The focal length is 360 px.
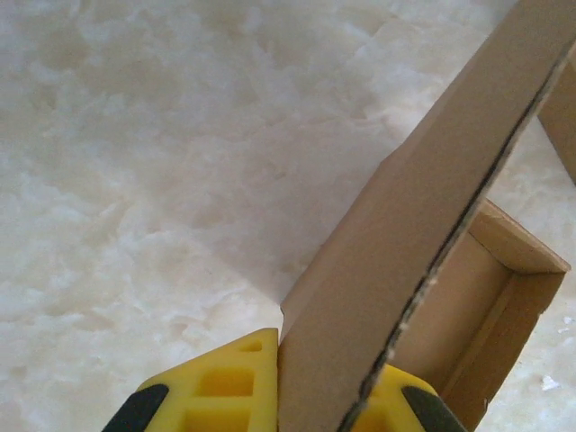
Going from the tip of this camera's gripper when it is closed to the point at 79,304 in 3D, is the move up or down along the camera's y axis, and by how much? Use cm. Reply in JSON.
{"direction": "down", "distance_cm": 3.2}

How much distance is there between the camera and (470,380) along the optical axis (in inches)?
10.64

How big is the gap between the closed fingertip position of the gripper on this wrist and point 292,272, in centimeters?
19.5

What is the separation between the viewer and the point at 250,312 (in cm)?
28.3

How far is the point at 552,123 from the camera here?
0.310 meters

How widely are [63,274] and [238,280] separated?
13.4 cm

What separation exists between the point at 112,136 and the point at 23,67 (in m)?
0.088

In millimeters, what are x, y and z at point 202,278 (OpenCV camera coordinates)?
(-63, 47, 281)

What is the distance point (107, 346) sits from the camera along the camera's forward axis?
10.64 inches

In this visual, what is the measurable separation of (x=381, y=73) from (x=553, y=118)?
0.512 feet

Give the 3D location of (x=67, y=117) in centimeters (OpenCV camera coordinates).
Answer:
(-17.0, -8.1, 27.9)

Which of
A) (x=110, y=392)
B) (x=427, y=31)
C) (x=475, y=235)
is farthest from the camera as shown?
(x=427, y=31)

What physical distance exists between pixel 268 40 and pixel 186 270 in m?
0.204

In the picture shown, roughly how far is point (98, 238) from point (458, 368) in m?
0.307

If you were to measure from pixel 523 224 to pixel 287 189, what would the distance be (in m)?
0.213

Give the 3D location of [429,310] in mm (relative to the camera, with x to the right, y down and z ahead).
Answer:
(124, 77, 295)

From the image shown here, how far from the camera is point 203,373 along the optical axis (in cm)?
7.0

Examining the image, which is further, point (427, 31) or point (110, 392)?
point (427, 31)

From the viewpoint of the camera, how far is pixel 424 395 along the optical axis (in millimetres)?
61

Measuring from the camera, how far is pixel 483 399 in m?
0.248

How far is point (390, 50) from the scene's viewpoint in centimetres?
31.0

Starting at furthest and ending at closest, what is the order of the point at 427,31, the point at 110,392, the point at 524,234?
the point at 427,31 > the point at 110,392 > the point at 524,234

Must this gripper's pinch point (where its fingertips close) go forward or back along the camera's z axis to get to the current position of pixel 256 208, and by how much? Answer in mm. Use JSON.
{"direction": "forward", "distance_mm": 195}

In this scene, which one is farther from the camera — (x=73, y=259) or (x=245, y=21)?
(x=245, y=21)

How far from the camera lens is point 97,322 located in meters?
0.271

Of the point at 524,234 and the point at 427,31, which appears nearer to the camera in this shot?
the point at 524,234

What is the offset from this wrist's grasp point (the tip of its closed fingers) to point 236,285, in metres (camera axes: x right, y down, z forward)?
(-0.037, 0.019, 0.189)
